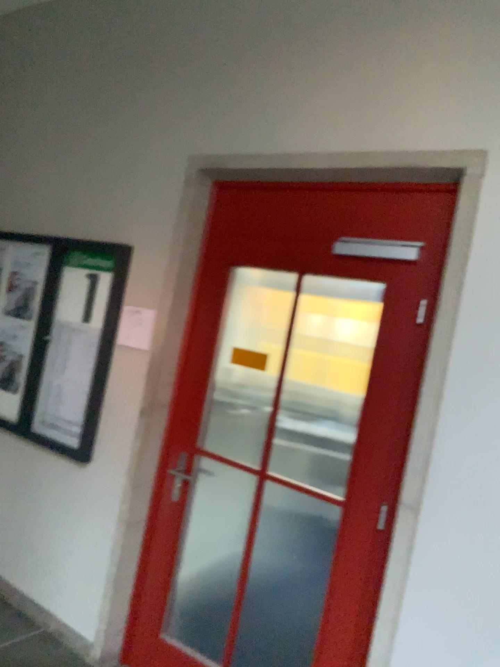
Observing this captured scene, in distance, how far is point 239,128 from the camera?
8.48 feet

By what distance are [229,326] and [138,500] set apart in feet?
3.08

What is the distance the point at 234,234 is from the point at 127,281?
2.08 ft

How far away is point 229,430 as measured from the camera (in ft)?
8.62

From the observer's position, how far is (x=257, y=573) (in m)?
2.33

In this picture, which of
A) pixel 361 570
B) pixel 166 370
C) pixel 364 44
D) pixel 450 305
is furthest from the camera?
pixel 166 370

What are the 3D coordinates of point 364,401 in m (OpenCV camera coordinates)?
(0.44, 0.29, 2.15)

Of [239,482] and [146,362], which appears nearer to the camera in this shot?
[239,482]

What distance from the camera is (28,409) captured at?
10.4ft

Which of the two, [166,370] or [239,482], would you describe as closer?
[239,482]

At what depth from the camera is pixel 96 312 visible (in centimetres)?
297

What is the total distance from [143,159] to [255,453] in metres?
1.61

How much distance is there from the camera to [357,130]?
2254 mm

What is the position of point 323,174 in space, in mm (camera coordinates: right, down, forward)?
(309, -635, 2344)

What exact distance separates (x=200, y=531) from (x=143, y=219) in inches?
61.2

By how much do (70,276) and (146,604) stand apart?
1.74 metres

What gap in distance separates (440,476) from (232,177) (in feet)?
5.16

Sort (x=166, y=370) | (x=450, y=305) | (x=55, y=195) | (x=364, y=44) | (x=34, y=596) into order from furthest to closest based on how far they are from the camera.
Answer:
(x=55, y=195), (x=34, y=596), (x=166, y=370), (x=364, y=44), (x=450, y=305)

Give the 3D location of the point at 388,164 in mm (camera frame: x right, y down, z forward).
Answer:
(533, -622, 2148)

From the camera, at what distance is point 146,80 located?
2967 mm

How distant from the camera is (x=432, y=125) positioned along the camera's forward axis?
208 centimetres

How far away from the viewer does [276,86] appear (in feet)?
8.19

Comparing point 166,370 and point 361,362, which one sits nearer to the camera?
point 361,362
